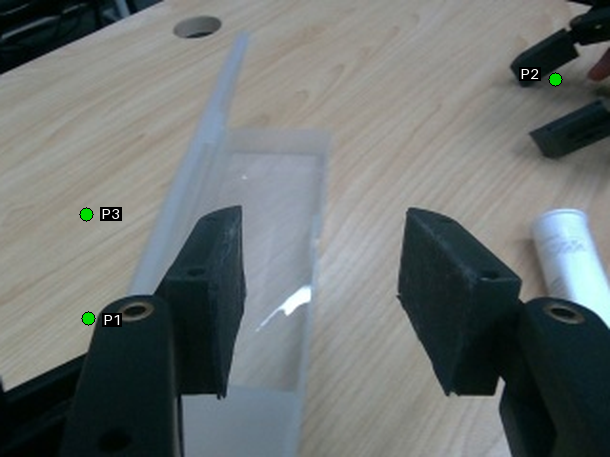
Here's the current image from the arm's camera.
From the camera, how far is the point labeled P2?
13.0 in
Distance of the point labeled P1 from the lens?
8.3 in
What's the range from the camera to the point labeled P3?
10.2 in
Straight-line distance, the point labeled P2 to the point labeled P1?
14.5 in
